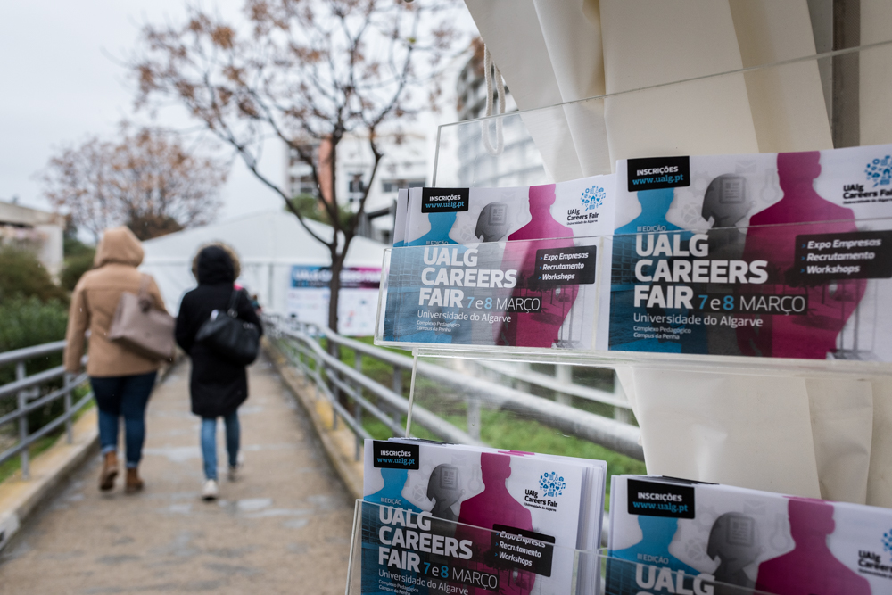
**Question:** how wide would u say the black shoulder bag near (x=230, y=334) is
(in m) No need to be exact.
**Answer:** About 0.43 m

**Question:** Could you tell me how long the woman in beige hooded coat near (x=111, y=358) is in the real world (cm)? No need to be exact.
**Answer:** About 176 cm

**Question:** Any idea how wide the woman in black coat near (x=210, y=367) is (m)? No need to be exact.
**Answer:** About 0.52 m

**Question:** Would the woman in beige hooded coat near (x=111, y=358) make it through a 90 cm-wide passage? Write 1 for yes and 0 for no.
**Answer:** 1

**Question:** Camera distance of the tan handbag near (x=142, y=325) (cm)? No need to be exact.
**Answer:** About 471 cm

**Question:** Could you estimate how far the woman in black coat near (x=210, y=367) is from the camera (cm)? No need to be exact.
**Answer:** About 480 cm

